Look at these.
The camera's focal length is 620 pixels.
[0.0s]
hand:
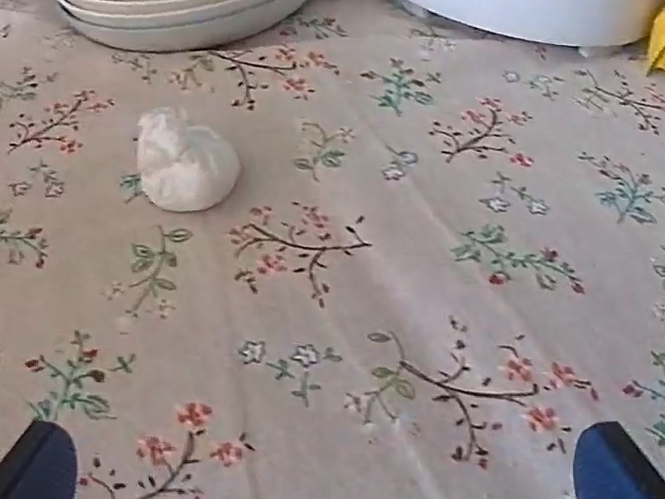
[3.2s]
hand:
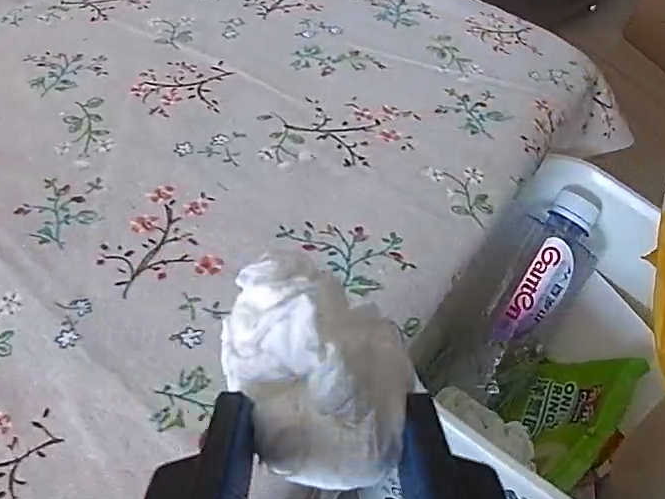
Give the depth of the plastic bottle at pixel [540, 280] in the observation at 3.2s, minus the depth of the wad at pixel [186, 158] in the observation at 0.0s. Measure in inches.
5.4 inches
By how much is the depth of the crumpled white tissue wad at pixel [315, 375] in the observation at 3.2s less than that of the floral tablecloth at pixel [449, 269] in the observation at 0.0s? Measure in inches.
4.9 inches
